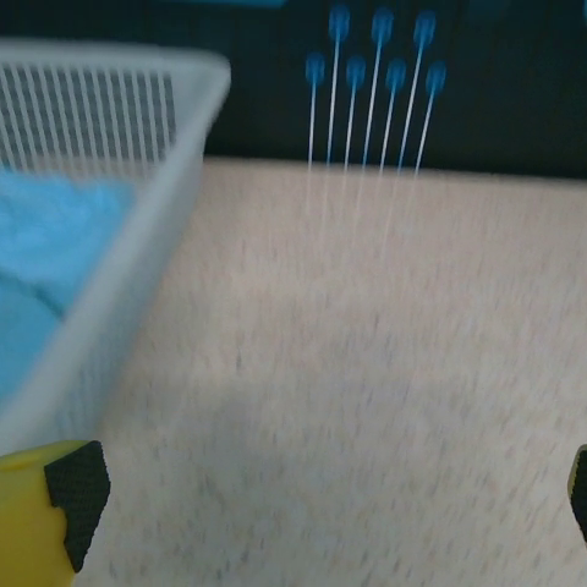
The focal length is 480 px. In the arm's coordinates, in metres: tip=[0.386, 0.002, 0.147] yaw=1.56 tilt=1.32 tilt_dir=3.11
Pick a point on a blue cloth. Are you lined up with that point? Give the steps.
Blue cloth: pixel (22, 239)
Where the gripper would land if lowered vertically: below the picture
Offset right in the picture ≈ -0.172 m
Offset up in the picture ≈ 0.172 m
Picture right, in the arm's axes = (cos(yaw), sin(yaw)) = (cos(1.56), sin(1.56)) = (0.011, 1.000)
Picture up, in the arm's axes = (-sin(yaw), cos(yaw)) = (-1.000, 0.011)
Move = offset right * picture right + offset up * picture up = -0.172 * (0.011, 1.000) + 0.172 * (-1.000, 0.011) = (-0.174, -0.170) m
Target = tip + move = (0.386, 0.002) + (-0.174, -0.170) = (0.212, -0.168) m
Length of the move = sqrt((-0.174)^2 + (-0.170)^2) = 0.243 m
Lined up (within 0.02 m)? 0.243 >= 0.02, so no
